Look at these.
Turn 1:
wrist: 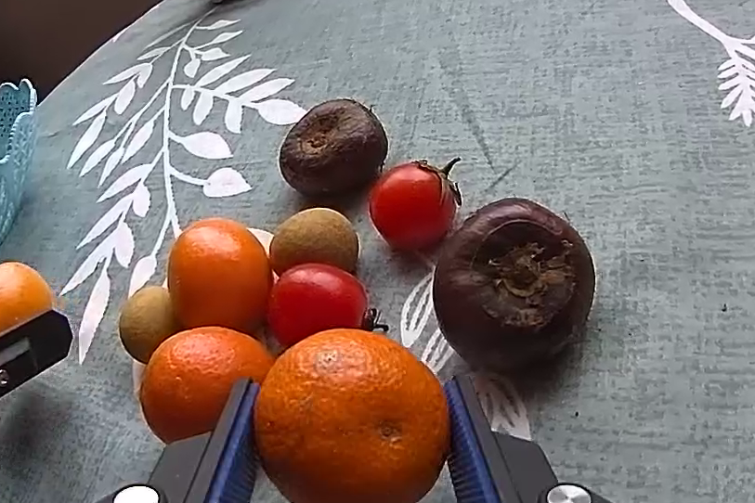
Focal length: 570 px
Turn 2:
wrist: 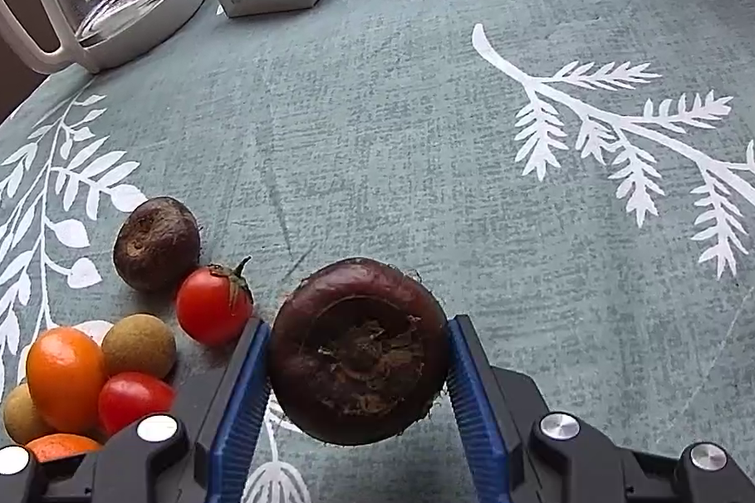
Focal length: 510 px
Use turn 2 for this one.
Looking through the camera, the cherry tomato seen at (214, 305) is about 0.167 metres away.
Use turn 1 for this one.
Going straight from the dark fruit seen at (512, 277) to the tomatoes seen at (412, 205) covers 0.050 metres.
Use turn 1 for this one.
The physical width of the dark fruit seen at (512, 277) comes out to 0.043 metres.
